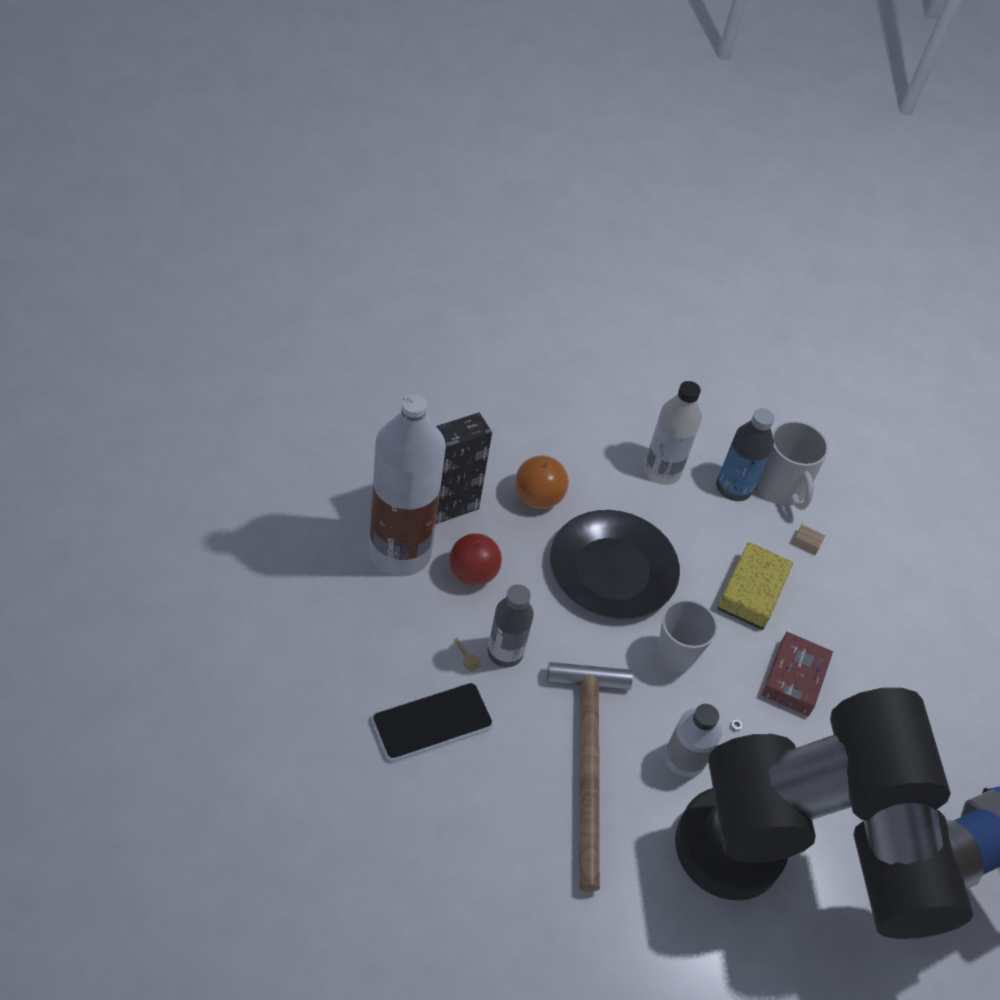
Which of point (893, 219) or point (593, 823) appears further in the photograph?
point (893, 219)

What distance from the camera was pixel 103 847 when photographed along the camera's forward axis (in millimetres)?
1517

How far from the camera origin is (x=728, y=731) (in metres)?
1.706

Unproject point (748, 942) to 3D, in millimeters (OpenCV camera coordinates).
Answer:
(293, 523, 1538)

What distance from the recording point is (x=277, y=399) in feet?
6.429

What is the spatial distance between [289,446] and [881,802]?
971 mm

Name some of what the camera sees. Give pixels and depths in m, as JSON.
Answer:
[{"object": "box", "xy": [797, 673], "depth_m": 1.739}, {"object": "block", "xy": [808, 539], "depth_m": 1.891}]

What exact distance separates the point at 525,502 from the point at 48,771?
728 mm

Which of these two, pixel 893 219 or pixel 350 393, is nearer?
pixel 350 393

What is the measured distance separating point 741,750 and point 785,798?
0.240ft

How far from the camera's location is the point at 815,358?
2.146 m

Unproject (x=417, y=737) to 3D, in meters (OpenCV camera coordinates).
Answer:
(-0.104, 0.299, 1.640)

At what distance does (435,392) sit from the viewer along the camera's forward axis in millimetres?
2005

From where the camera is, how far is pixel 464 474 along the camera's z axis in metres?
1.788

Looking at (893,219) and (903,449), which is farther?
(893,219)

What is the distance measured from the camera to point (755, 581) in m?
1.814

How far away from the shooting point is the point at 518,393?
6.638 ft

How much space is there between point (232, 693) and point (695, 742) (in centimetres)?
58.5
